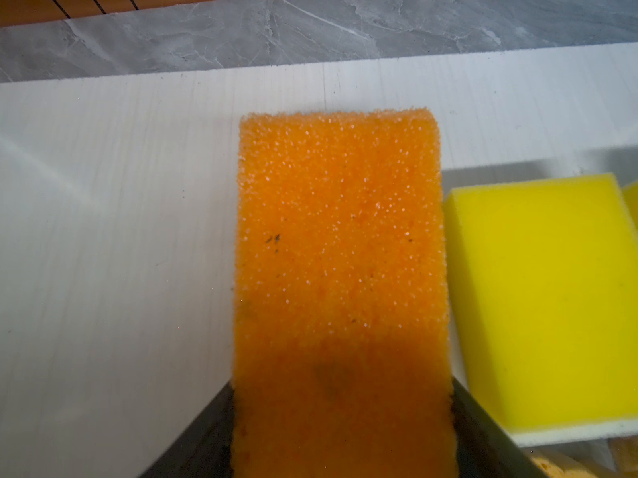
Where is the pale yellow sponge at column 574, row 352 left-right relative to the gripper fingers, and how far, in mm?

Estimate: 83 millimetres right.

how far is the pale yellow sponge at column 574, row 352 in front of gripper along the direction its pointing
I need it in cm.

Close to 0.5 centimetres.

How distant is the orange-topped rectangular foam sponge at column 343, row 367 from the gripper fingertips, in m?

0.022 metres away.

